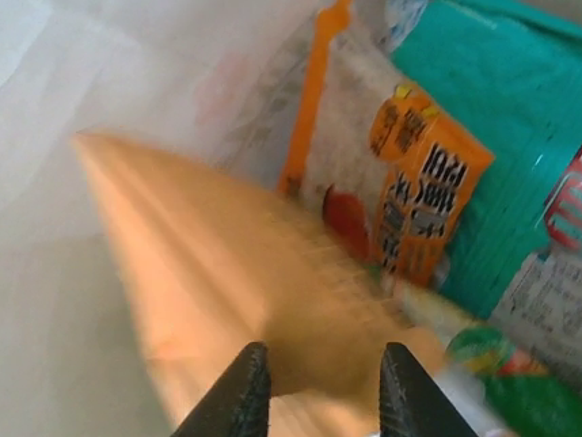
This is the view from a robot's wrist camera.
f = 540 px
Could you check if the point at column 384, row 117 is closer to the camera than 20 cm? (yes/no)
Yes.
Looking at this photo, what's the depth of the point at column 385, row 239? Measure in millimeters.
About 171 mm from the camera.
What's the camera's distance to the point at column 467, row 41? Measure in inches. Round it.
5 in, roughly.
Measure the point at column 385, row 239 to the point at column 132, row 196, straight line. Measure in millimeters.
About 88 mm, straight-line.
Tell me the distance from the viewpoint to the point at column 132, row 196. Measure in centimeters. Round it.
11 cm from the camera.
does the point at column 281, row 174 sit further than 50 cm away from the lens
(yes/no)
No.
